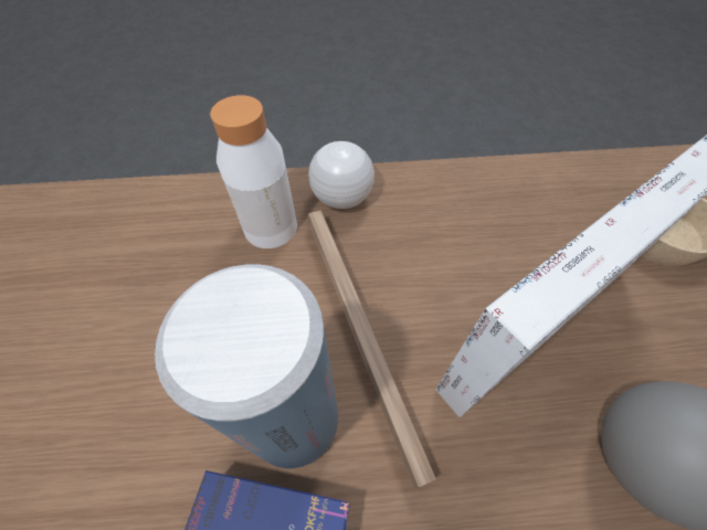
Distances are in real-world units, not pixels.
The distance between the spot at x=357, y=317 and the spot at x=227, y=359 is 5.6 inches.
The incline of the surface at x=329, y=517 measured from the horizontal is 0°.
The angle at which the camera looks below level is 57°.
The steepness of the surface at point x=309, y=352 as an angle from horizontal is 44°.
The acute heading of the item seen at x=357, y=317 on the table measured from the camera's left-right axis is 70°.
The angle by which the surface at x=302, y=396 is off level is 90°.
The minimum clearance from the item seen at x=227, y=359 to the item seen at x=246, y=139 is 4.1 inches.
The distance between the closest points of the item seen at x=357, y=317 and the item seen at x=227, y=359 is 1.0 inches.
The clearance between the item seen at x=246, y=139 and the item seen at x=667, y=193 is 6.1 inches.
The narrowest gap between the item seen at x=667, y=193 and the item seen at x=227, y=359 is 2.4 inches.
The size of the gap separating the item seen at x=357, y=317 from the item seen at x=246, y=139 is 0.4 inches.
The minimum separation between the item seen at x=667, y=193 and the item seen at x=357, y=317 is 1.0 inches.
